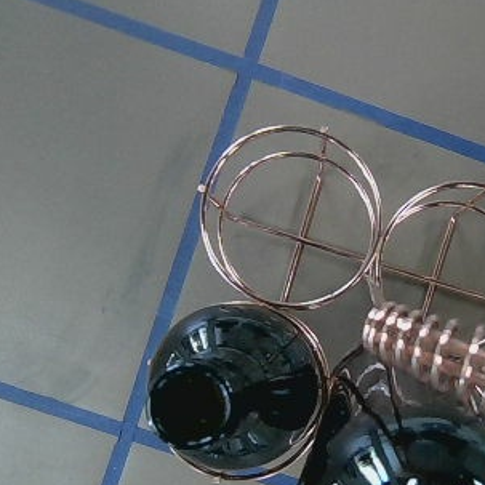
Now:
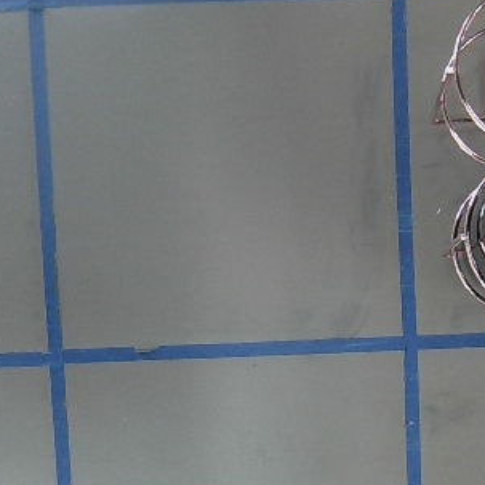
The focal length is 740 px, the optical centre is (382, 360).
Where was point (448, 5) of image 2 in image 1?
[292, 108]
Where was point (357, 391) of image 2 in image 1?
[53, 460]
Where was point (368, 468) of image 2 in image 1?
out of view
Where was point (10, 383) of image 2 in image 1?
out of view
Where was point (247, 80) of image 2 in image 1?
[56, 100]
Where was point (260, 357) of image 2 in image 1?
out of view
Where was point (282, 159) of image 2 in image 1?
[63, 194]
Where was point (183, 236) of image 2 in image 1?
out of view
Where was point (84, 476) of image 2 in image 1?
out of view
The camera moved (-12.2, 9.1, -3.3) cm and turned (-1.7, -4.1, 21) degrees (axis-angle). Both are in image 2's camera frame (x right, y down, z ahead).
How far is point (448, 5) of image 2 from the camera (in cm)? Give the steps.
Same point in image 1: (292, 108)
Lens distortion: small
Corrected for the turn = (292, 108) rotated by (1.7, 4.1, -21) degrees = (256, 126)
Shift in x = 256 - 448 = -192 px
Pixels from centre = 256 - 382 = -126 px
Depth = (focal length × move right - pixels from centre × move ahead) / shift = (740 × (-12.2) - (-126) × (-3.3)) / (-192) = (-9028 - 415.8) / (-192) = -9443.8 / (-192) = 49.2 cm
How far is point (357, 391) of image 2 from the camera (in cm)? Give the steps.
Same point in image 1: (53, 460)
Lens distortion: small
Corrected for the turn = (53, 460) rotated by (1.7, 4.1, -21) degrees = (166, 534)
Shift in x = 166 - 357 = -191 px
Pixels from centre = 166 - 382 = -216 px
Depth = (focal length × move right - pixels from centre × move ahead) / shift = (740 × (-12.2) - (-216) × (-3.3)) / (-191) = (-9028 - 712.8) / (-191) = -9740.8 / (-191) = 51.0 cm
